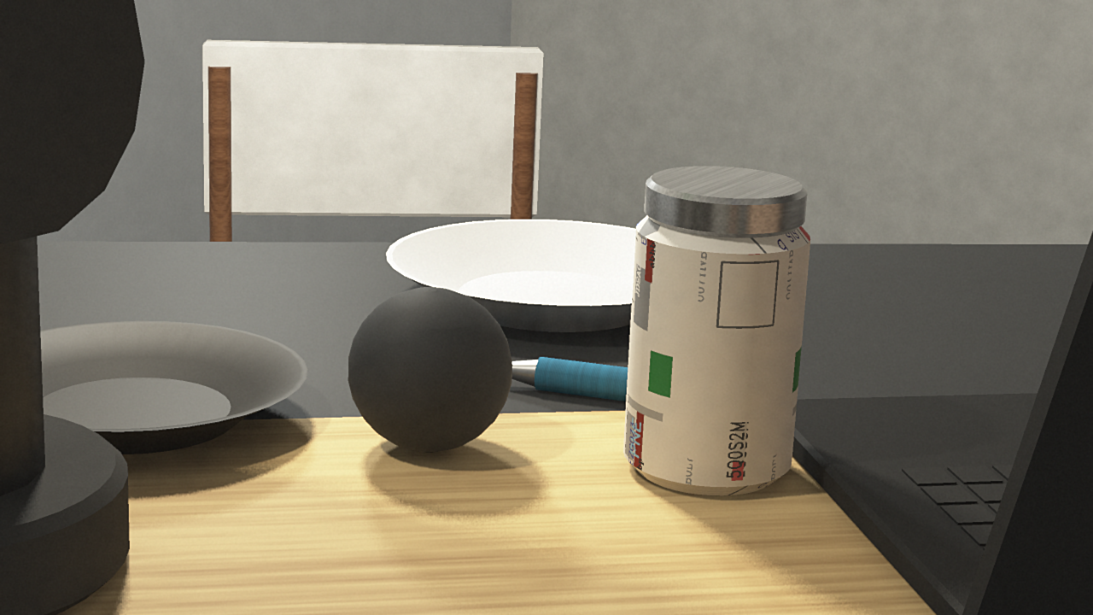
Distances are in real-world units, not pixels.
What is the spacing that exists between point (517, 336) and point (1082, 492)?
39.4 centimetres

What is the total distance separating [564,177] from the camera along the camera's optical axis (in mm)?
4587

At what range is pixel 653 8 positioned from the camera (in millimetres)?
4327

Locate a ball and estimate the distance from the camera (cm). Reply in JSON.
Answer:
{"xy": [429, 369], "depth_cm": 70.7}

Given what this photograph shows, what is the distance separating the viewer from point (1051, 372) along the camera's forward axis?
52.9cm

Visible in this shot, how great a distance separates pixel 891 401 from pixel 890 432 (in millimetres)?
42

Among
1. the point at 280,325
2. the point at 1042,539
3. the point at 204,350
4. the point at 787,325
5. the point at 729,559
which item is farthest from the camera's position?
the point at 280,325

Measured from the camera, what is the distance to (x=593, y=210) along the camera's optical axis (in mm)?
4553

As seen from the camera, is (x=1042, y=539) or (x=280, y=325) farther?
(x=280, y=325)

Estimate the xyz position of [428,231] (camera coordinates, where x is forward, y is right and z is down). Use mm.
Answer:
(1003, -65, -42)

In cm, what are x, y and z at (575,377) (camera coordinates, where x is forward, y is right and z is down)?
(81.3, 1.3, 3.1)

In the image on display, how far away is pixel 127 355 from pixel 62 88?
0.892 ft

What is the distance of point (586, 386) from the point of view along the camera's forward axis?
2.664 ft

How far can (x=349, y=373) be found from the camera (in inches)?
28.79

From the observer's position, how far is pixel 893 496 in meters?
0.686

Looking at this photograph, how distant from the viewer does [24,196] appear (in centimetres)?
55.5

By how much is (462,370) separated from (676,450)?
89 millimetres

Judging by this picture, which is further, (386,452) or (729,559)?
(386,452)
